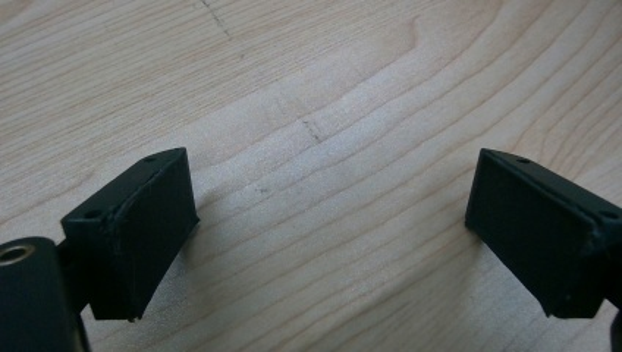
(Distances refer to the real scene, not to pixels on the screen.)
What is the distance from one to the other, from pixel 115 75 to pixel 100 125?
22 mm

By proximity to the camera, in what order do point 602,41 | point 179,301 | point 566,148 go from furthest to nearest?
point 602,41 > point 566,148 > point 179,301

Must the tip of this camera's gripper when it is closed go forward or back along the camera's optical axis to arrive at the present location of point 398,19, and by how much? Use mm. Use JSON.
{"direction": "forward", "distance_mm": 21}

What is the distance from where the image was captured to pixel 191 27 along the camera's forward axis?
12.9 cm

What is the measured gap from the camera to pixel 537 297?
5.5cm

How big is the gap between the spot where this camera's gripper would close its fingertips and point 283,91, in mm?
43

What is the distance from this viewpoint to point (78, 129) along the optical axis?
0.109 meters

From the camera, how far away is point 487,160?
0.218 feet

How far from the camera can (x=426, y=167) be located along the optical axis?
0.352 feet

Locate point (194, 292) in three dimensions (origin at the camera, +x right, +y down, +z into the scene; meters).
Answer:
(-0.033, 0.033, 0.090)

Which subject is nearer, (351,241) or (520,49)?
(351,241)

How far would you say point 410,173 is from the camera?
10.6cm

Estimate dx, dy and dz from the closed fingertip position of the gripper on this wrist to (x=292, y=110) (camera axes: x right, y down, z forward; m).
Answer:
(-0.017, -0.030, 0.002)

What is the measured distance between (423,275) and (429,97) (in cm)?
6.5

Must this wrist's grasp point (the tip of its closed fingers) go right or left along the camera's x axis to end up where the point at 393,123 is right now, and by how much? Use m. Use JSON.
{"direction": "right", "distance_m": 0.019}

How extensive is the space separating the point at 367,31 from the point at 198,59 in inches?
2.70

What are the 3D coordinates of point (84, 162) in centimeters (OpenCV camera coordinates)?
(-7.5, -0.4, 10.4)

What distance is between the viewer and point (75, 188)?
0.331ft

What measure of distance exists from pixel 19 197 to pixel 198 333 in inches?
2.85

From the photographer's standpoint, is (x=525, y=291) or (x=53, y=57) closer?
(x=525, y=291)

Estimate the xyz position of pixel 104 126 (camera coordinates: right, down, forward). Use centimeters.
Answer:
(-7.1, -1.7, 11.0)

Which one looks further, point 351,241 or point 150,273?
point 351,241

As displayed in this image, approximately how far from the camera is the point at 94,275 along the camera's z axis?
0.175 feet

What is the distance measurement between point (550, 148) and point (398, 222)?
2.51 inches

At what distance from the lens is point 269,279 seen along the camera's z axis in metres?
0.092

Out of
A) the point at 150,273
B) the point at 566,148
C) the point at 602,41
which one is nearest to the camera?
the point at 150,273

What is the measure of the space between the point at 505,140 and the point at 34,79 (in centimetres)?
17.3
